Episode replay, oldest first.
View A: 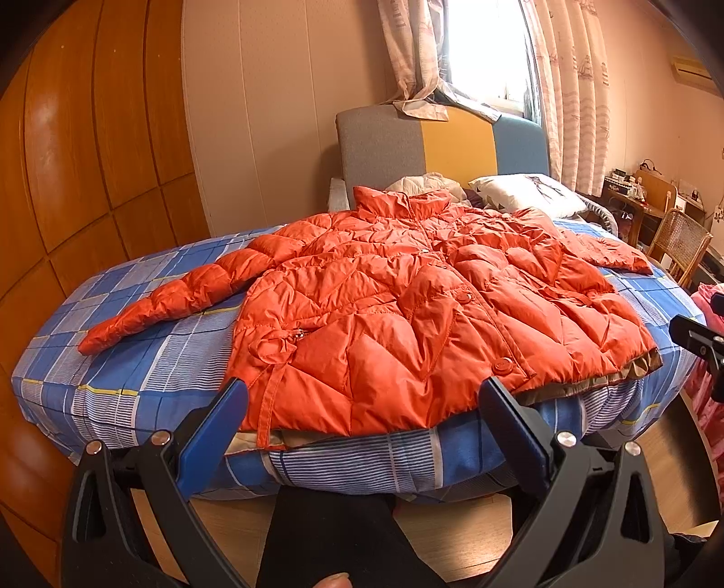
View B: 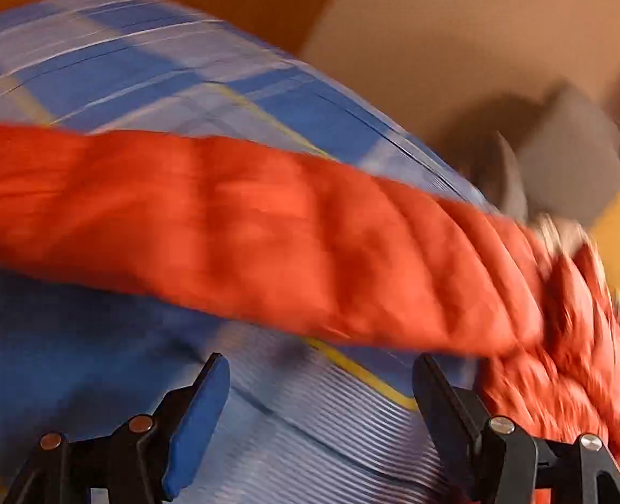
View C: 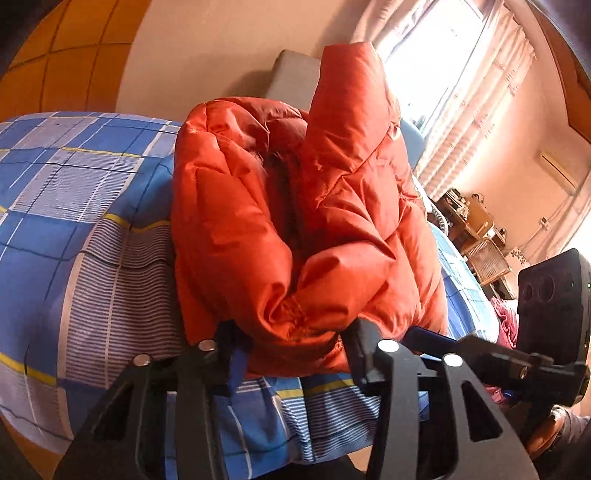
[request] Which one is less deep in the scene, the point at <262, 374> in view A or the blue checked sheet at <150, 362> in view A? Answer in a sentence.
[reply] Comparing the point at <262, 374> in view A and the blue checked sheet at <150, 362> in view A, the smaller distance from the camera belongs to the point at <262, 374> in view A.
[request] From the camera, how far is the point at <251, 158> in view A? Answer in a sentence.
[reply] The estimated depth of the point at <251, 158> in view A from the camera is 1330 millimetres.
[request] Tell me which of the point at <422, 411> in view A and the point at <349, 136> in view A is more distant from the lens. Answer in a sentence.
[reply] Of the point at <422, 411> in view A and the point at <349, 136> in view A, the more remote from the camera is the point at <349, 136> in view A.
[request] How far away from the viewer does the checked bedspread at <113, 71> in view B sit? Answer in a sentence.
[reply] The estimated depth of the checked bedspread at <113, 71> in view B from the camera is 242 millimetres.
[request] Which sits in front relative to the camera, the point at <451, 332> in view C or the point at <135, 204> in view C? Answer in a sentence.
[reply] Checking the point at <451, 332> in view C against the point at <135, 204> in view C, the one with less depth is the point at <135, 204> in view C.
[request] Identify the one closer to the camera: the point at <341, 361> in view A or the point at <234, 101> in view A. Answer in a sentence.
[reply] The nearer to the camera, of the point at <341, 361> in view A and the point at <234, 101> in view A, is the point at <341, 361> in view A.
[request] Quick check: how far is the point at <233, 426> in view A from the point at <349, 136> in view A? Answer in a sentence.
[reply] A string stretched from the point at <233, 426> in view A to the point at <349, 136> in view A would measure 1207 millimetres.
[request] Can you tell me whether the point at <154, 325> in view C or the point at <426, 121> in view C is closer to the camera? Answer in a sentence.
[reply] Comparing the point at <154, 325> in view C with the point at <426, 121> in view C, the nearer to the camera is the point at <154, 325> in view C.
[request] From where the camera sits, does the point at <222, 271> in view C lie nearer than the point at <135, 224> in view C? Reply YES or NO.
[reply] YES
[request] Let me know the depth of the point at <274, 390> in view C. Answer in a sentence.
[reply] Along the camera's viewing axis, the point at <274, 390> in view C is 144 millimetres out.
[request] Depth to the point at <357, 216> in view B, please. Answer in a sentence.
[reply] The z-distance from the camera to the point at <357, 216> in view B is 176 millimetres.
